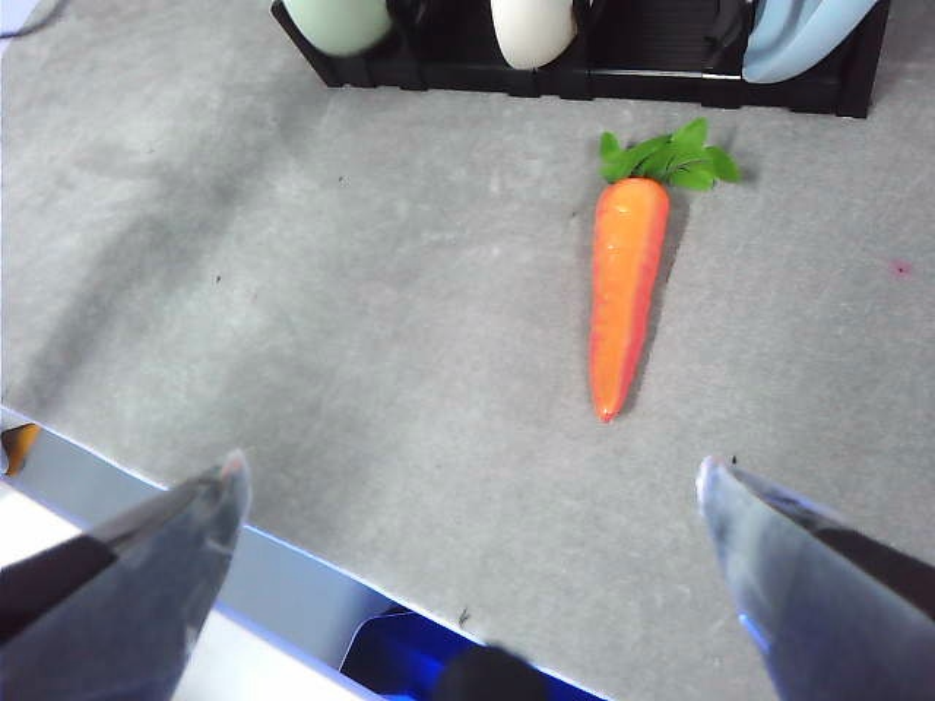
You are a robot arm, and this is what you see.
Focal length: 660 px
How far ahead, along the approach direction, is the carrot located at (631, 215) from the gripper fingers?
Around 0.255 meters forward.
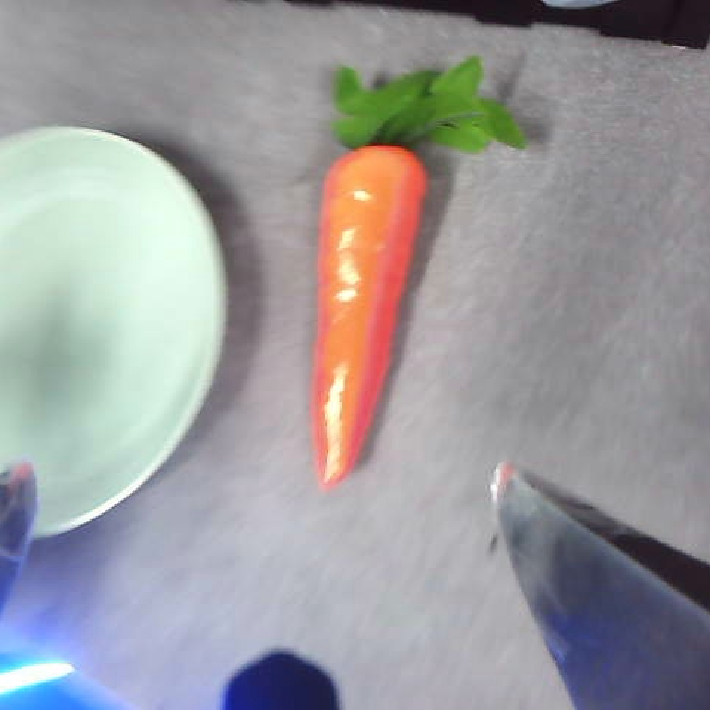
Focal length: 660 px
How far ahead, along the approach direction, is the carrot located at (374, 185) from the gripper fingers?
Around 0.157 meters forward.
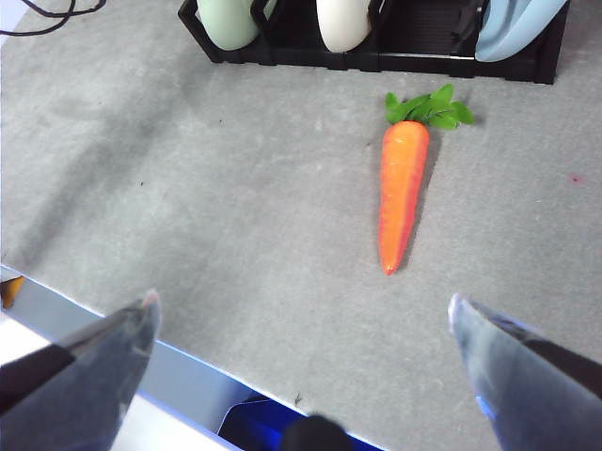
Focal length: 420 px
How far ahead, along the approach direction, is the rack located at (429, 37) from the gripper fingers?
Around 0.372 meters forward.
